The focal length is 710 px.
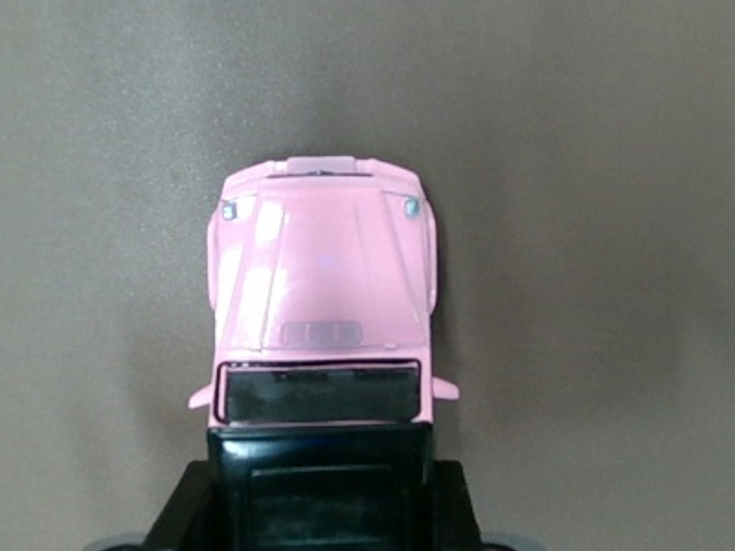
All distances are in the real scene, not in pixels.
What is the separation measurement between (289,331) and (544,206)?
7.6cm

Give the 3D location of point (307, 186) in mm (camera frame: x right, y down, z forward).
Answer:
(-12, -19, 148)

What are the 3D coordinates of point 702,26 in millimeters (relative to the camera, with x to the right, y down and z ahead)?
(84, -62, 173)

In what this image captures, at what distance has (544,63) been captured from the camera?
0.568 ft

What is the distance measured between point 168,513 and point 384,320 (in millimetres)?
55

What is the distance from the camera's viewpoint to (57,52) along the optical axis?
16.9cm

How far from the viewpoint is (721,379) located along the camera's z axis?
0.188 m

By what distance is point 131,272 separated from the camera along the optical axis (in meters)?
0.178

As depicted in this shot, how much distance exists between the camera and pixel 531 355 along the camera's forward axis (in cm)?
18.5

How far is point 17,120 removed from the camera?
17.1 cm

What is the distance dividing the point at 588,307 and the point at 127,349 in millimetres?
118

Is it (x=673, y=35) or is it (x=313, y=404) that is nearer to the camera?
(x=313, y=404)

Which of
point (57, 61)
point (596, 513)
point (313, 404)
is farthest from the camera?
point (596, 513)

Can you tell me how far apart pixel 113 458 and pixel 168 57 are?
10.2 cm

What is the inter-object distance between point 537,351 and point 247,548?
0.290 ft

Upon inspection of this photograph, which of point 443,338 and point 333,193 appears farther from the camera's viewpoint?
point 443,338

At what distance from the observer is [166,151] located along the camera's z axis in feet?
0.569

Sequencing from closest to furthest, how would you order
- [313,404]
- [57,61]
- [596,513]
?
[313,404] → [57,61] → [596,513]

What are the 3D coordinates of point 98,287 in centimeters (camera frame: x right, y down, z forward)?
(-6.7, 0.3, 17.8)

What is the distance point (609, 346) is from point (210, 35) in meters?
0.127

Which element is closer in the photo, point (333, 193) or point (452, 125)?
point (333, 193)

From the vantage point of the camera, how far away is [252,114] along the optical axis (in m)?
0.173

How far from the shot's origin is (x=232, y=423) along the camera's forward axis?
134mm
